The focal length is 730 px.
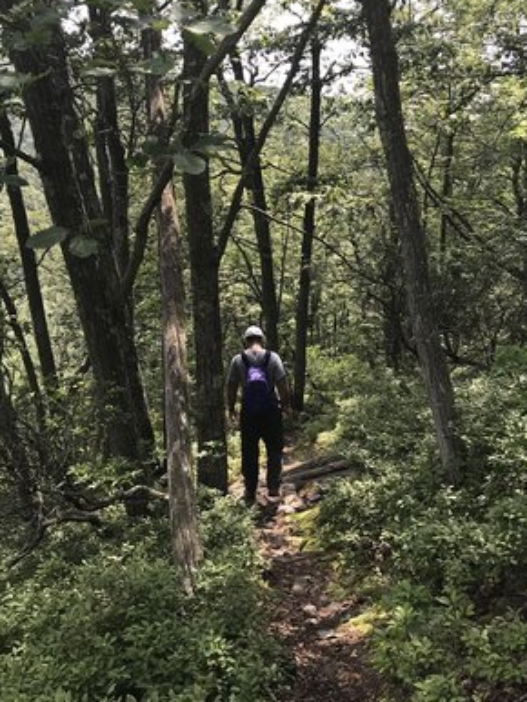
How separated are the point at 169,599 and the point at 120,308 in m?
2.62

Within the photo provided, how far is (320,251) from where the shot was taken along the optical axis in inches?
845

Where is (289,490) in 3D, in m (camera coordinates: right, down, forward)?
(0.39, 2.02, 10.53)

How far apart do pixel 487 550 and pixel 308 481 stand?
5593 mm

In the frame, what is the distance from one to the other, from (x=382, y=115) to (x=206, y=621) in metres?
4.67

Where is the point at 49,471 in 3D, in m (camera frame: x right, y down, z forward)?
(-1.89, 1.07, 6.54)

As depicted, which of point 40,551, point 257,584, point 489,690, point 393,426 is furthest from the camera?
point 393,426

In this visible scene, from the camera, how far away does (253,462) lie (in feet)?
29.6

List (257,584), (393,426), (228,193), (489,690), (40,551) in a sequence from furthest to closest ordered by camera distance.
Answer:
(228,193) → (393,426) → (40,551) → (257,584) → (489,690)

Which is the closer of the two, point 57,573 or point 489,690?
point 489,690

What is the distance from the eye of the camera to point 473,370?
42.4ft

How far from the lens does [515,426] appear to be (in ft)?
21.3

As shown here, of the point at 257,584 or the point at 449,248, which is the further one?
the point at 449,248

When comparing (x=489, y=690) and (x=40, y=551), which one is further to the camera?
(x=40, y=551)

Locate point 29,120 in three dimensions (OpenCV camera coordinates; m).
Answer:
(-1.97, -1.95, 6.20)

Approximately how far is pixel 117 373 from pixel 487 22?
1099 centimetres

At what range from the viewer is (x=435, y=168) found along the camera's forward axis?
64.5 feet

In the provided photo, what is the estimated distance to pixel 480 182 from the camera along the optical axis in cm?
1938

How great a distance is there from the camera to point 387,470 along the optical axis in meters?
7.96

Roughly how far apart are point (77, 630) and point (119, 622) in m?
0.30

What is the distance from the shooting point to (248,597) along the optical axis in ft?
17.5

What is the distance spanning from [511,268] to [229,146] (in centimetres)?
1079

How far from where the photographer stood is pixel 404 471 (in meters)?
7.79
